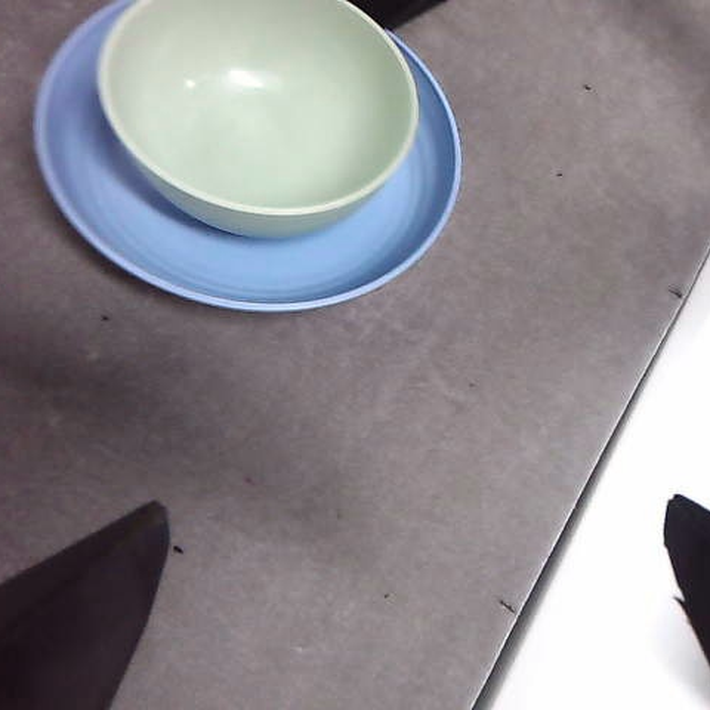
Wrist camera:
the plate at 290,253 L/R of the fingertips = left
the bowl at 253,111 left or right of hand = left
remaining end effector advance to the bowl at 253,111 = 30.6 cm
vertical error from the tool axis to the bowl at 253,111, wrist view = up by 6.7 cm
